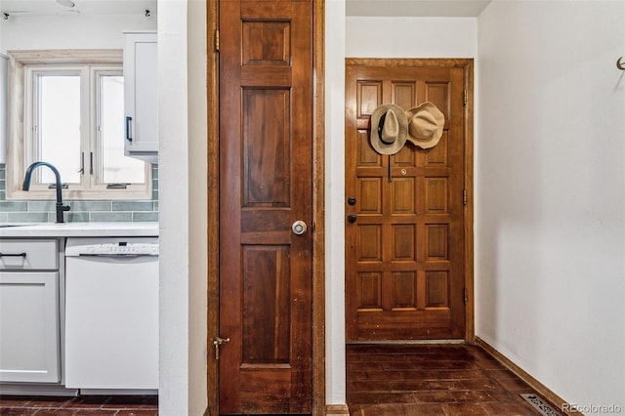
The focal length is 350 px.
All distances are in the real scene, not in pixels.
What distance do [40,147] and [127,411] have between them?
2023 millimetres

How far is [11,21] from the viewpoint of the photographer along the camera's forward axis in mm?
2525

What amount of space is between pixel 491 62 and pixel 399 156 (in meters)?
0.94

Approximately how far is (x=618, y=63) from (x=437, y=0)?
1.42 meters

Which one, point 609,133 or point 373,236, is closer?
point 609,133

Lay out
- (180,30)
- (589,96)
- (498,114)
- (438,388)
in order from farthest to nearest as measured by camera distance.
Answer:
(498,114)
(438,388)
(589,96)
(180,30)

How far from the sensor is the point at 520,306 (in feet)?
7.14

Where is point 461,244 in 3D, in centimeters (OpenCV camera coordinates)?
(119, 29, 276)

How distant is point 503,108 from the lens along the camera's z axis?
7.85 feet

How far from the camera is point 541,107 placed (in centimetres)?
200

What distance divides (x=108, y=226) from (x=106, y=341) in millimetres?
677

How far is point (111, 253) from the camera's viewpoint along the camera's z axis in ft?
5.99

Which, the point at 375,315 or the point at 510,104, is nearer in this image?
the point at 510,104

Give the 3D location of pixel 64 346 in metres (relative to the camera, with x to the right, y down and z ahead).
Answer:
(-1.34, 0.75, 1.87)

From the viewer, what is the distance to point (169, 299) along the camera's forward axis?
143 centimetres

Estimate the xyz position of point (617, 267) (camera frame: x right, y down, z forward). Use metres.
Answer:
(1.33, 0.26, 1.51)

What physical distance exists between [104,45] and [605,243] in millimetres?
3279

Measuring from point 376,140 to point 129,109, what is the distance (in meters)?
1.70

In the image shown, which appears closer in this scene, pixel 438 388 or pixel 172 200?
pixel 172 200

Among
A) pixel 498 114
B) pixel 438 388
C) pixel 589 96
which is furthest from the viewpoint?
pixel 498 114

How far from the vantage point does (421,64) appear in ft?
8.99

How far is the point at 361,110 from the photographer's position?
2.74m

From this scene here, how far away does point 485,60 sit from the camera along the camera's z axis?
2.64 meters
